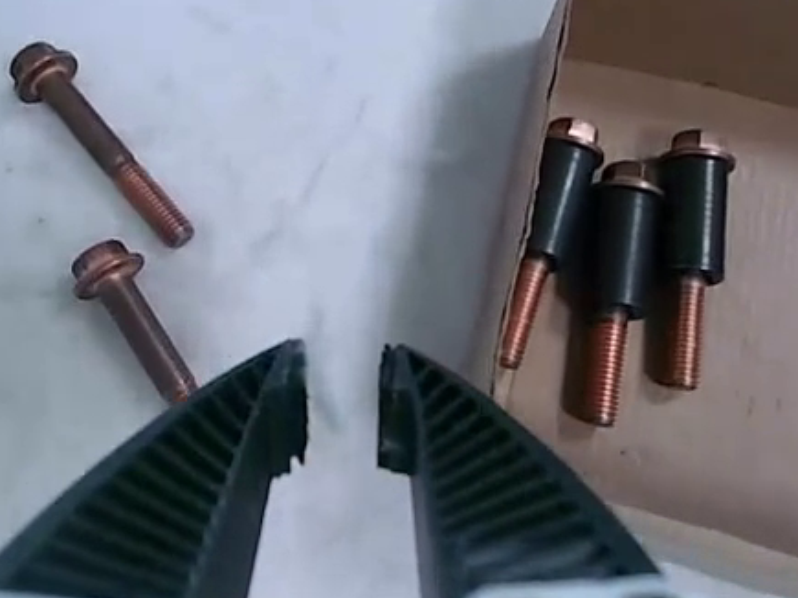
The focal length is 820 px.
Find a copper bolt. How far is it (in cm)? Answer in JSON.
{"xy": [41, 66], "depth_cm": 24.7}
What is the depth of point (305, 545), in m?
0.220
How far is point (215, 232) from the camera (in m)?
0.249
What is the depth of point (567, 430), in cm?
23.3
